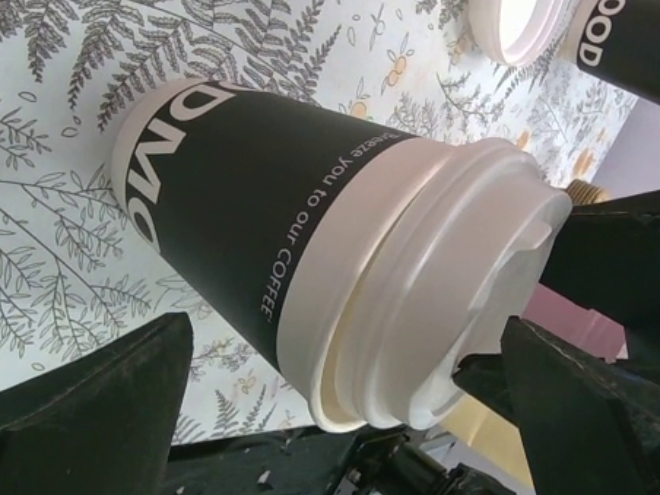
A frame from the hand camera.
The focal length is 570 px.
Q: How far back from the lens is the surface at 503,78 (mm)? Digits only.
A: 405
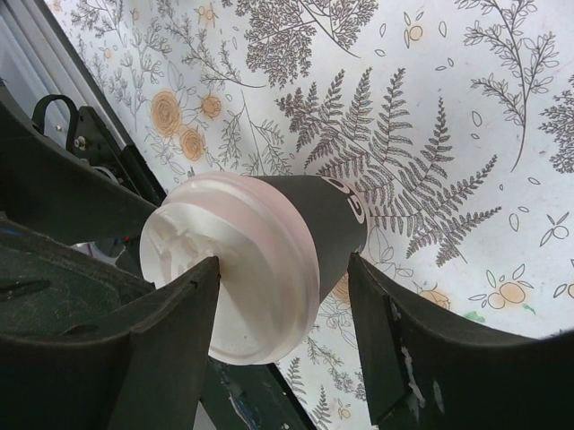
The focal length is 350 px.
Q: How far back from the lens is the surface at 549,175 (mm)? Digits only.
A: 177
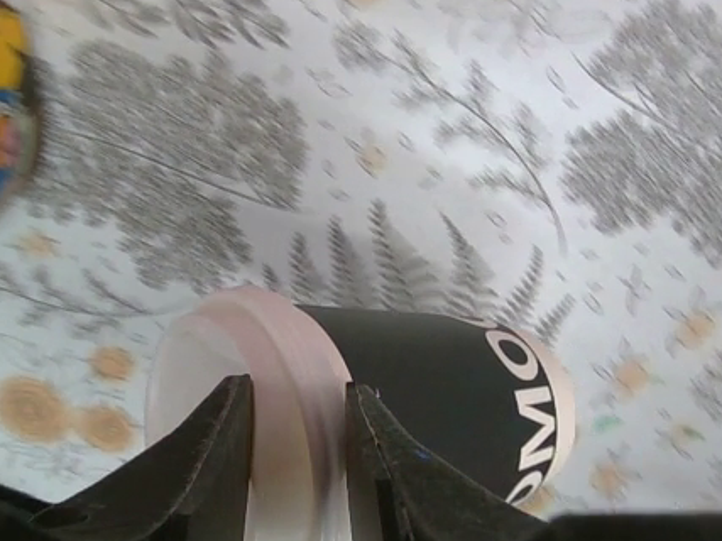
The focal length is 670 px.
Q: How far back from the lens is the surface at 552,26 (mm)? Digits only.
A: 266
